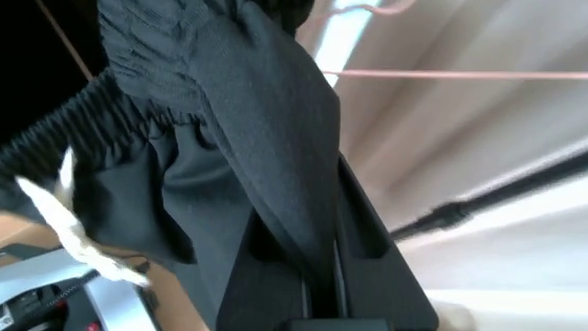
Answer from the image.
Q1. What's farther from the viewpoint: the spot at pixel x=508, y=217 or the spot at pixel x=515, y=96?
(a) the spot at pixel x=508, y=217 (b) the spot at pixel x=515, y=96
A1. a

Q2. More than 66in between the camera and the spot at pixel x=358, y=53?
(a) No (b) Yes
A2. a

Q3. Which lies at the greater depth: the spot at pixel x=453, y=256 or the spot at pixel x=466, y=12?
(a) the spot at pixel x=453, y=256 (b) the spot at pixel x=466, y=12
A3. a

Q4. Depth reading at the spot at pixel x=523, y=116?
(a) 20.3in (b) 39.7in (c) 77.5in (d) 10.4in
A4. a

Q5. Tell me the distance from the viewpoint to the spot at pixel x=481, y=292.
(a) 19.1in (b) 83.0in (c) 31.2in (d) 50.9in
A5. c

Q6. How far is the spot at pixel x=508, y=217 to the spot at pixel x=466, y=12?
(a) 15.3in (b) 55.6in (c) 36.2in (d) 23.6in
A6. a

